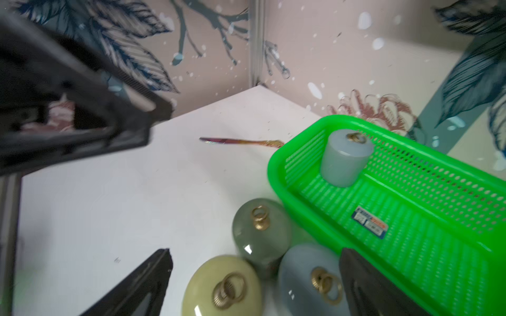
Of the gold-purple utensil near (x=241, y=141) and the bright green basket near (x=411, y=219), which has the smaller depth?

The bright green basket.

